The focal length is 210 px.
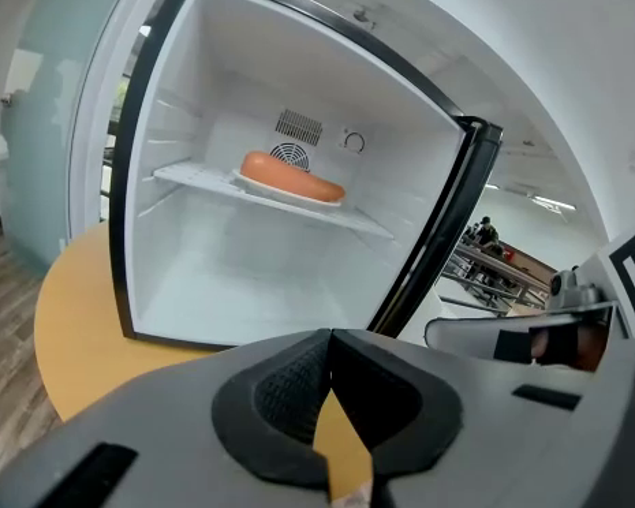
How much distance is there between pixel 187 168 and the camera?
0.834ft

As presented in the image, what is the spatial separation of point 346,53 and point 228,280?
420 mm

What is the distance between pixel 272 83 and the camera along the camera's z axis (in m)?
0.301

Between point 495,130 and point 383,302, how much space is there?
32.1cm

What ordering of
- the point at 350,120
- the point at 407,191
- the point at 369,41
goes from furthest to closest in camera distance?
the point at 350,120
the point at 407,191
the point at 369,41

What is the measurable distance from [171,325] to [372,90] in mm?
439

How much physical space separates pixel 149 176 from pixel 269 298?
29.3 centimetres

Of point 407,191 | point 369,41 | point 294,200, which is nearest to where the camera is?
point 369,41

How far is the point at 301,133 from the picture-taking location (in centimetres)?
36.1

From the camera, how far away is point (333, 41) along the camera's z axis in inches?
5.66

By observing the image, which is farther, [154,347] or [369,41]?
[154,347]

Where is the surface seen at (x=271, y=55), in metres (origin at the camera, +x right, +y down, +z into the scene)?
(-0.066, -0.258, 0.197)

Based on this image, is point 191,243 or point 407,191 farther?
point 191,243

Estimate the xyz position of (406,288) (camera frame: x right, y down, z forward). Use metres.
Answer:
(0.143, 0.059, 0.317)

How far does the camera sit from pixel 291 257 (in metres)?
0.481

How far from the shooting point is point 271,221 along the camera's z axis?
0.433 m

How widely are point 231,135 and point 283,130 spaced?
9.9 centimetres

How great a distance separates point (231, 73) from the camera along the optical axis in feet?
0.895

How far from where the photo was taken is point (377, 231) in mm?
314

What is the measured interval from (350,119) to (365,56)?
0.226 m

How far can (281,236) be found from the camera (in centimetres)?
45.4

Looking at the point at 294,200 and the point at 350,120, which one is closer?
the point at 294,200

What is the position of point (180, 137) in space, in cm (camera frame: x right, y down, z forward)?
(-19.1, -15.5, 22.9)
